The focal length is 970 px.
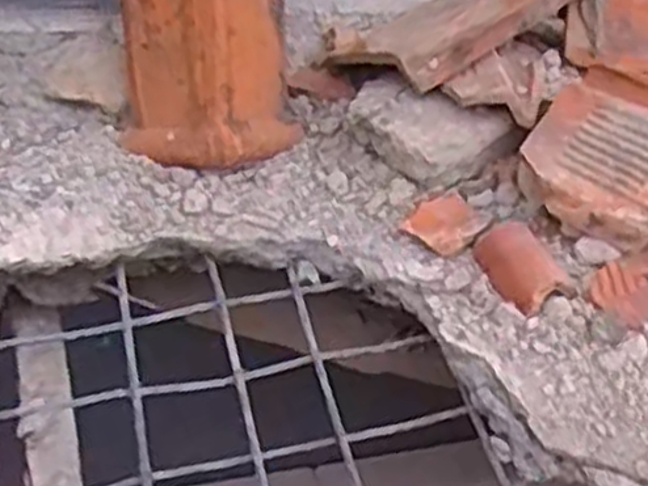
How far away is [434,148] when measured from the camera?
3.323ft

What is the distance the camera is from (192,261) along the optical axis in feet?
3.601

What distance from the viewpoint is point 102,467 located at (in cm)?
85.2

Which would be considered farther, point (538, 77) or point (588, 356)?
point (538, 77)

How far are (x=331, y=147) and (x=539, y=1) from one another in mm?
276

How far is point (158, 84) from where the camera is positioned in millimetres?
1029

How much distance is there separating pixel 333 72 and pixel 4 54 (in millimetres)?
365

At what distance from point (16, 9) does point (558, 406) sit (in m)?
0.724

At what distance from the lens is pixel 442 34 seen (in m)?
1.041

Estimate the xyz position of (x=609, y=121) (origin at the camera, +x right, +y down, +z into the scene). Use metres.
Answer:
(0.293, -0.126, 0.983)

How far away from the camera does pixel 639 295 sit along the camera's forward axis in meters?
0.924

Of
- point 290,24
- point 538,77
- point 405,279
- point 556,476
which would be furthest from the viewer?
point 290,24

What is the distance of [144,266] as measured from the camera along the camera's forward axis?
3.580 feet

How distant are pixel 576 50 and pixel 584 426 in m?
0.490

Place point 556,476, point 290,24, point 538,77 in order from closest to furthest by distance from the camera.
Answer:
1. point 556,476
2. point 538,77
3. point 290,24

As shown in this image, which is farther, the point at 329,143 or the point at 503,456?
the point at 329,143

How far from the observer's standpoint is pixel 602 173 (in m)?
0.944

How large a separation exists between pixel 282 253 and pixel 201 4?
26.0 centimetres

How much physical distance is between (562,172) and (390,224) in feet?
0.598

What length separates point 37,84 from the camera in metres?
1.109

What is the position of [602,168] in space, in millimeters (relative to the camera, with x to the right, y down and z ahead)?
(276, -75, 949)

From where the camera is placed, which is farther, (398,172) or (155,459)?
(398,172)

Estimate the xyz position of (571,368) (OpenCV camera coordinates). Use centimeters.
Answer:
(22.3, 11.4, 86.1)
